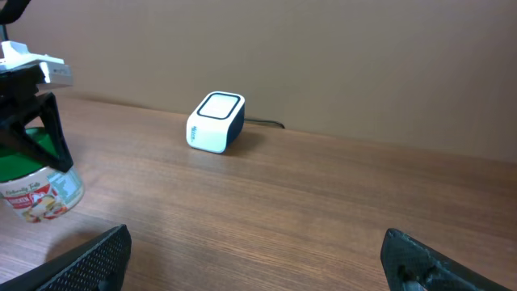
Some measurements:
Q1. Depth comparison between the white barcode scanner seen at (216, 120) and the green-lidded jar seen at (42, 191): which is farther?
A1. Looks like the white barcode scanner.

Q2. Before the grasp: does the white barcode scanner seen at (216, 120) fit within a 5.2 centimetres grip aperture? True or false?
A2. false

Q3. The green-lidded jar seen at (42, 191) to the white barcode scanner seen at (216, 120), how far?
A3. Somewhere around 29.5 centimetres.

